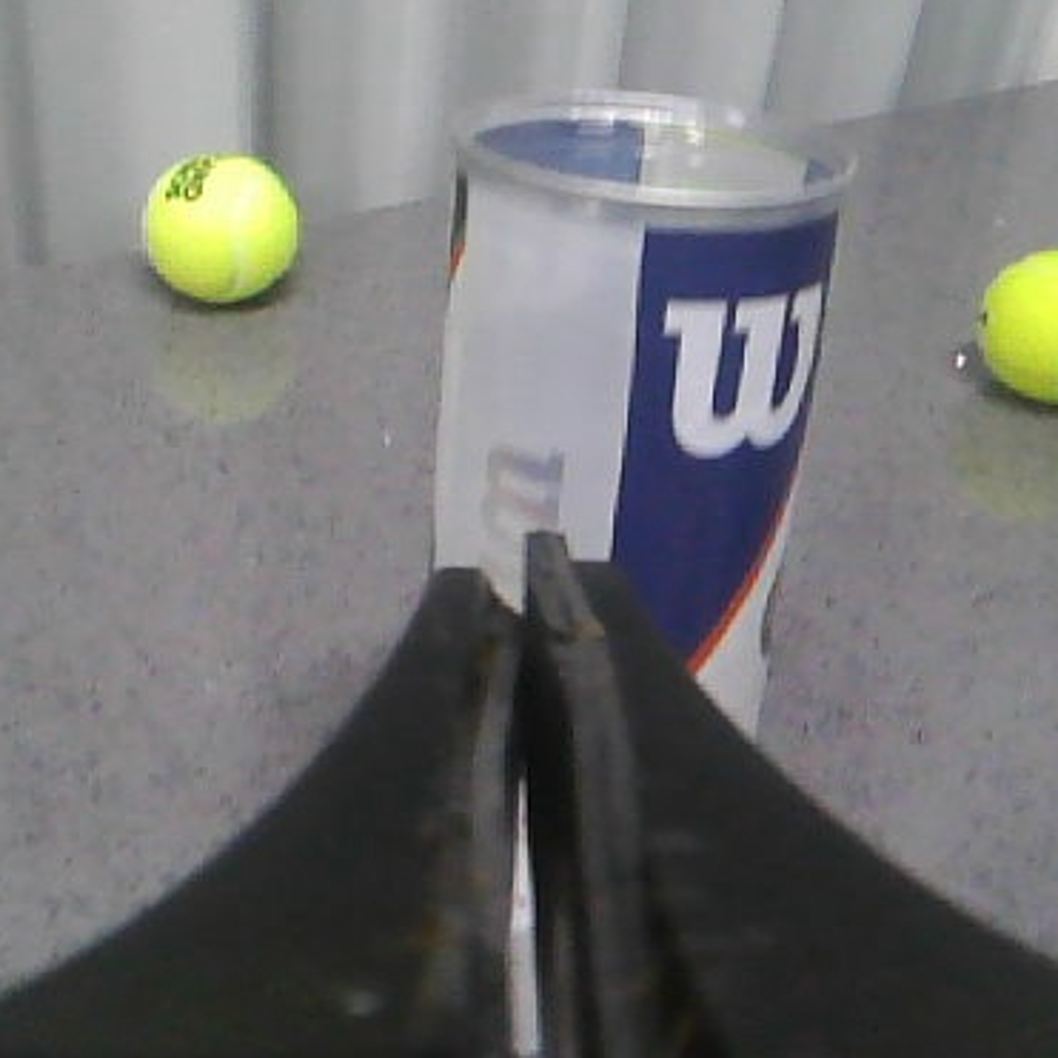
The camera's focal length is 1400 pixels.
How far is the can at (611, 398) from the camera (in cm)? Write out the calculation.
True span: about 6.8 cm
Opposite edges: (443, 372), (804, 429)
Span in pixels = sqrt((804 - 443)^2 + (429 - 372)^2) = 365 px
Depth = focal length * true span / span in pixels = 1400 * 6.8 / 365 = 26.1 cm
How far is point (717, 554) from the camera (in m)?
0.260
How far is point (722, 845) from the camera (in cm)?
7.0
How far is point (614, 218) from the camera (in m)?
0.229
